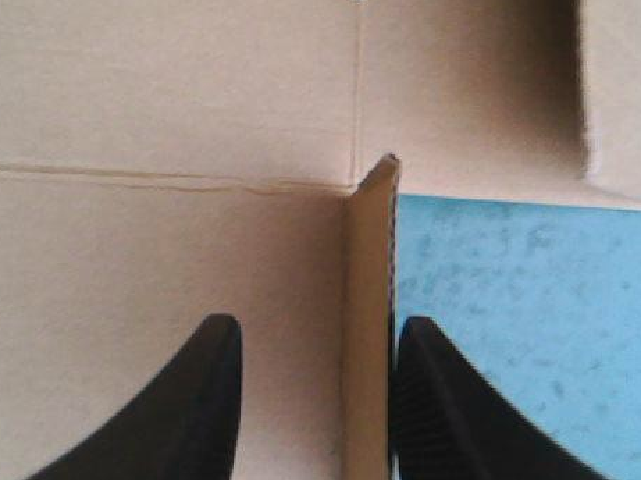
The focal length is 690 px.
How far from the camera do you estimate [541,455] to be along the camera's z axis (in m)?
0.080

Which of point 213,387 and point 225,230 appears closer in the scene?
point 213,387

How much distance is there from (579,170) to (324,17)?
9.3cm

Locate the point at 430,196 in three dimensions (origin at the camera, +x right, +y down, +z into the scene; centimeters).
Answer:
(3.4, -1.3, 21.2)

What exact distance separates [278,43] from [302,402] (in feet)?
0.348

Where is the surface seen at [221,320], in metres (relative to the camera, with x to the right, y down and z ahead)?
(-0.016, 0.013, 0.115)

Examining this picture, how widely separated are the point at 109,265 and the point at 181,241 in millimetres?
21

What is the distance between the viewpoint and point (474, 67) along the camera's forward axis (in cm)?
21.3

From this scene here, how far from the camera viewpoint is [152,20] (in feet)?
0.645

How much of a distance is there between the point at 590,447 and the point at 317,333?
95 mm

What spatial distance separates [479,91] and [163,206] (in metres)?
0.103

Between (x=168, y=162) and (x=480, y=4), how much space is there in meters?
0.109

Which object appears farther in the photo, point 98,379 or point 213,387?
point 98,379

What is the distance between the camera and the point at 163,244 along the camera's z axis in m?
0.198

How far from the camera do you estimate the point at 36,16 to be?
7.54 inches

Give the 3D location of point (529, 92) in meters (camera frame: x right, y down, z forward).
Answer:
(0.066, -0.047, 0.216)

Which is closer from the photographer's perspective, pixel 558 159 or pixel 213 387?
pixel 213 387

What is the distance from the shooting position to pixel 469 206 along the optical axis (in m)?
0.214

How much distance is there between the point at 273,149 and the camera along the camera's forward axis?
0.203m

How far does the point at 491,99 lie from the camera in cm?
21.4

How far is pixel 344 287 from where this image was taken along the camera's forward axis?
0.681ft
